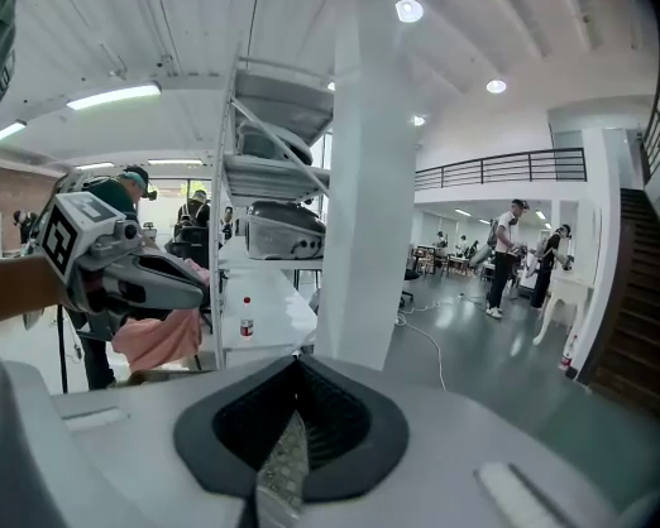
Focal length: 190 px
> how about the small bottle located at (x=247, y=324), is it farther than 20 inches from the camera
Yep.
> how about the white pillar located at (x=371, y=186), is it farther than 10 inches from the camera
Yep.
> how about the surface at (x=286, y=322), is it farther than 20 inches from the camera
Yep.
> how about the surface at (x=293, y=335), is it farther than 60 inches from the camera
Nope.
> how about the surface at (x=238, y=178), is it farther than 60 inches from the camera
Nope.
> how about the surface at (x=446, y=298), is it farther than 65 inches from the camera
Yep.
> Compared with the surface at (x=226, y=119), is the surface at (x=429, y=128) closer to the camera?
Nope.
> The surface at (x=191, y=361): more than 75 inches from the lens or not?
Nope.
